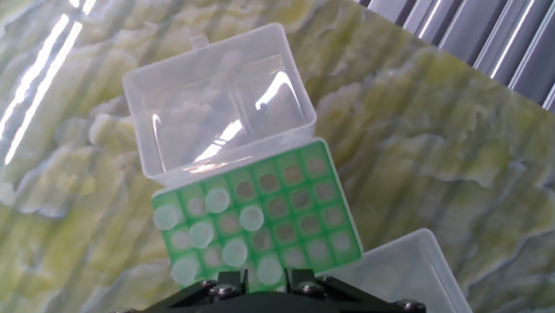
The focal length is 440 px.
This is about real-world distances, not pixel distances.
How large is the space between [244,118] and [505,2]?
278 mm

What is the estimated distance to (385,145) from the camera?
425mm

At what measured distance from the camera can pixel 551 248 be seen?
427 millimetres

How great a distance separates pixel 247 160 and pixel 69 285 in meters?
0.249

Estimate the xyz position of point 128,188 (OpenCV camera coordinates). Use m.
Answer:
(-0.143, 0.031, 0.420)

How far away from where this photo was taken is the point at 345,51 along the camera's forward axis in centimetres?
42.4

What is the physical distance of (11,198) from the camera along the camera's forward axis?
0.419 meters

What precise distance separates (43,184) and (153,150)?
0.359 ft

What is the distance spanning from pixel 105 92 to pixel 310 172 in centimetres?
23.9

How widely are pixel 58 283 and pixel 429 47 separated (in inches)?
16.53

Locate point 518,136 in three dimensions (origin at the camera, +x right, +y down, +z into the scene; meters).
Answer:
(0.232, -0.019, 0.427)

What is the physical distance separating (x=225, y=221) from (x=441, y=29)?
292mm

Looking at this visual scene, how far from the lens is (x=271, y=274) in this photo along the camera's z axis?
288mm

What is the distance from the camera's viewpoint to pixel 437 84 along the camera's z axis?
42.5 cm

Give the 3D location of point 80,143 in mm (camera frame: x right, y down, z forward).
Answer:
(-188, -12, 420)

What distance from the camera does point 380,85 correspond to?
425 millimetres

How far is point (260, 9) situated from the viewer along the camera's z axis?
1.385 feet

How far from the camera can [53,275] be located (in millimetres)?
419
